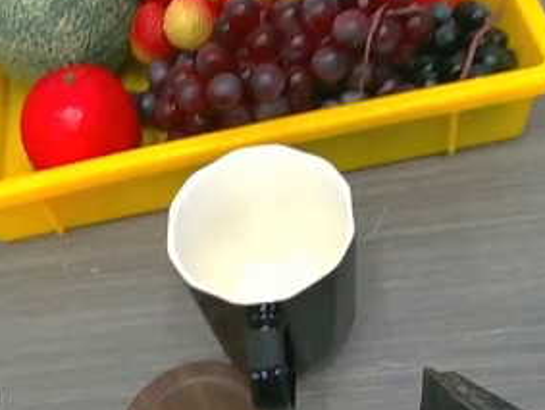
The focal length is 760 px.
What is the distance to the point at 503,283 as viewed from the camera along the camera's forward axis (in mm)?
424

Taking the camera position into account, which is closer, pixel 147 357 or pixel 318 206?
pixel 318 206

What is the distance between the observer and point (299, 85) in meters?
0.431

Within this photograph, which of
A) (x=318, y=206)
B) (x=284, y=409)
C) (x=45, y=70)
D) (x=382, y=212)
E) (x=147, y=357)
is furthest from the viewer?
(x=45, y=70)

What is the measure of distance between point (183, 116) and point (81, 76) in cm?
6.9

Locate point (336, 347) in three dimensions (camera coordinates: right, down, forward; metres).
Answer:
(0.032, 0.072, 0.381)

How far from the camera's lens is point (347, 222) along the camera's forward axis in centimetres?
32.5

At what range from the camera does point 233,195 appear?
35.6 cm

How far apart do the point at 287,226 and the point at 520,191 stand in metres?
0.177

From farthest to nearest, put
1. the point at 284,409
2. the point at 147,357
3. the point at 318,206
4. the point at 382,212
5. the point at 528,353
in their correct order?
the point at 382,212 → the point at 147,357 → the point at 528,353 → the point at 318,206 → the point at 284,409

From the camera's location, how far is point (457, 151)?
486 millimetres

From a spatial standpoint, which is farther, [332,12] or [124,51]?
[124,51]

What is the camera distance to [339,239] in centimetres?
32.8

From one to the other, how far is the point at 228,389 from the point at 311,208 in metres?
0.116

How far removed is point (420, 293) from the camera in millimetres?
427

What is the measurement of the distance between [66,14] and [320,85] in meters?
0.170

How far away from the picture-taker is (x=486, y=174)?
18.57 inches

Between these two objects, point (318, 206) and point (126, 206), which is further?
point (126, 206)

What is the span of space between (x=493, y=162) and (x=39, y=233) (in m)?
0.290

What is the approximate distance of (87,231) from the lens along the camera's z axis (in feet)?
1.591

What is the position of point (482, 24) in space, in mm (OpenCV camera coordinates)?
(126, -108, 482)

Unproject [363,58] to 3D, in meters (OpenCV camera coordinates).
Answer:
(0.049, -0.079, 0.432)

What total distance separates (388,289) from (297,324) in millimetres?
116
